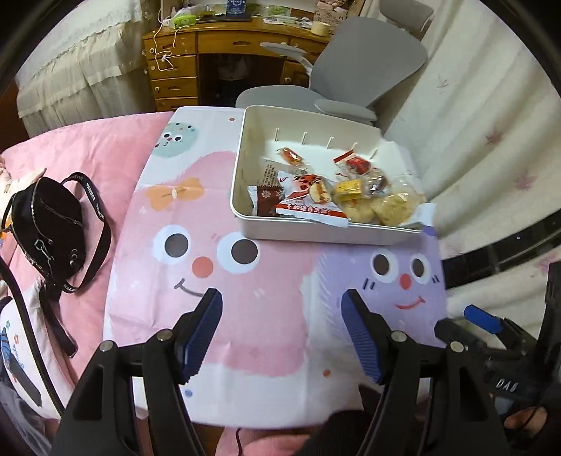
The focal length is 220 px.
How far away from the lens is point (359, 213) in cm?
34.2

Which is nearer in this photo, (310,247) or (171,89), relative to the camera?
(310,247)

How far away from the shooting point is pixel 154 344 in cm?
6.9

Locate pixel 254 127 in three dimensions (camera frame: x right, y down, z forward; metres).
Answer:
(-0.051, -0.226, 0.403)

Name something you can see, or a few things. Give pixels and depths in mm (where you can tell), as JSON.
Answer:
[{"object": "grey chair", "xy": [368, 67], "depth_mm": 576}, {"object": "white tray", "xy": [245, 214]}, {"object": "black bag", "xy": [49, 228]}, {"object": "cartoon cloth", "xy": [257, 315], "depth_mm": 306}, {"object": "pink blanket", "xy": [95, 151]}, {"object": "wooden desk", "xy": [182, 67], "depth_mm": 876}]

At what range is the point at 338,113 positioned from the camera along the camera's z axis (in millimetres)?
515

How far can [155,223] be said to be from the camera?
1.092 ft

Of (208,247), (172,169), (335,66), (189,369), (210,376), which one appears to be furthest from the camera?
(335,66)

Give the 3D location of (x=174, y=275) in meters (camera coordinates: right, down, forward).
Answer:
(-0.164, 0.059, 0.308)

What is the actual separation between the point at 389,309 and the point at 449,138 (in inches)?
18.62

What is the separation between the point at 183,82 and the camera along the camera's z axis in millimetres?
986

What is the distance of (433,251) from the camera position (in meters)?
0.41

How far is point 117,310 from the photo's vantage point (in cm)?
26.6

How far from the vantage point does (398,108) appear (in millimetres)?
560

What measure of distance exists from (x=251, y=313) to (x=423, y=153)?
25.35 inches

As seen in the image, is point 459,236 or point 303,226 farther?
point 459,236

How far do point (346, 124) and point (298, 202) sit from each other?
255 mm

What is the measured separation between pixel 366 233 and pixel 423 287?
205 mm
